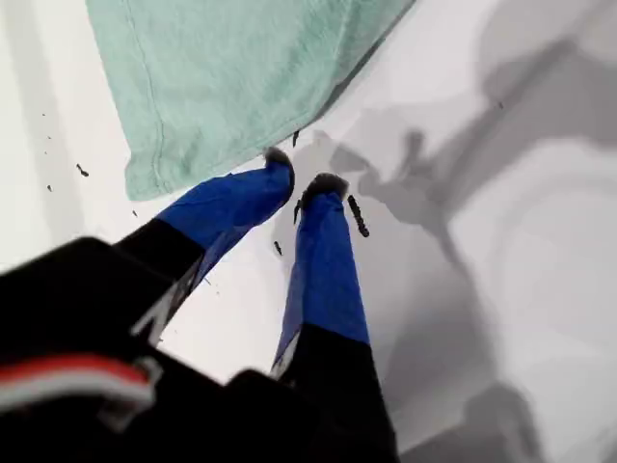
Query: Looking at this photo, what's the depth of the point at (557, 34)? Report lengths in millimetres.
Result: ~143 mm
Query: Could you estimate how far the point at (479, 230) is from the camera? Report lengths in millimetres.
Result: ~166 mm
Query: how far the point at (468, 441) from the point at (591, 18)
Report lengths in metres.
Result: ~0.150 m
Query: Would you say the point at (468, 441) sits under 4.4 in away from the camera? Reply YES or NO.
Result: NO
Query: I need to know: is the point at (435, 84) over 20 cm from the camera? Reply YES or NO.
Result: NO
